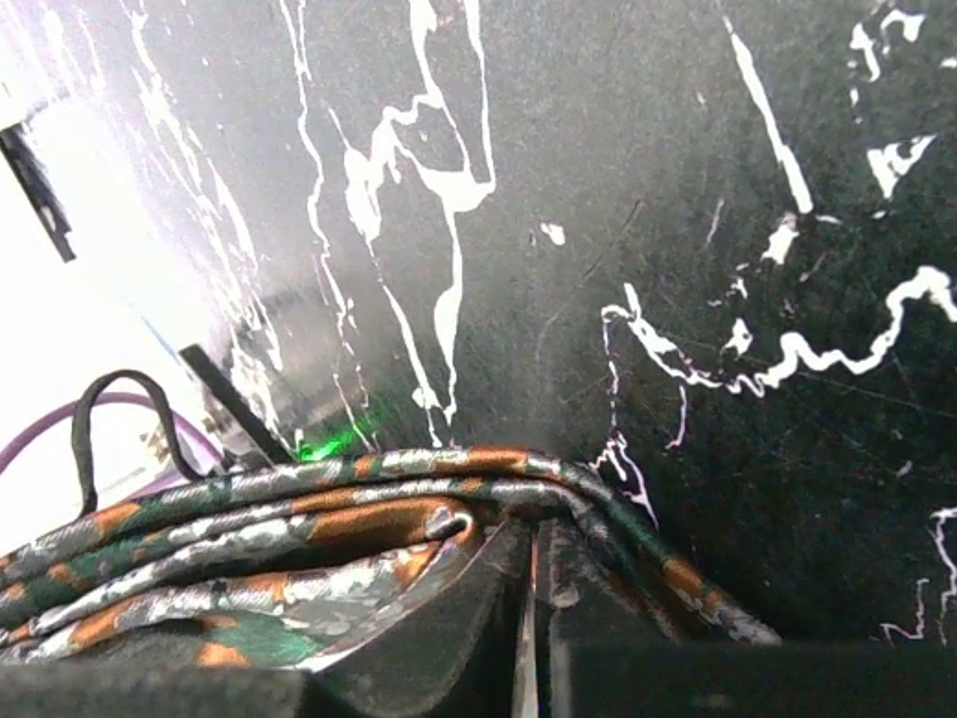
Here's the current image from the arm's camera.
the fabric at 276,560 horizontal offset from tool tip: Left: 4 cm
